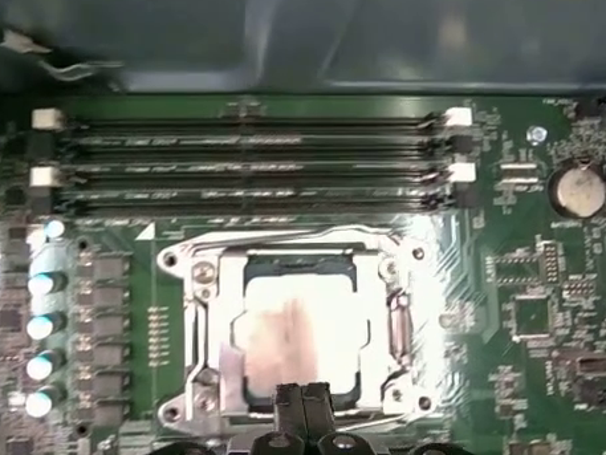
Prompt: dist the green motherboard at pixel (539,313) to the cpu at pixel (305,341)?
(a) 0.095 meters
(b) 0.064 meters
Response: a

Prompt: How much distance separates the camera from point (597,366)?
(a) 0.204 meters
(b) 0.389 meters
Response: a

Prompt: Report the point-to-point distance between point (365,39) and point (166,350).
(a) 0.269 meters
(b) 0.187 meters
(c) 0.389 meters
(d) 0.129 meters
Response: d

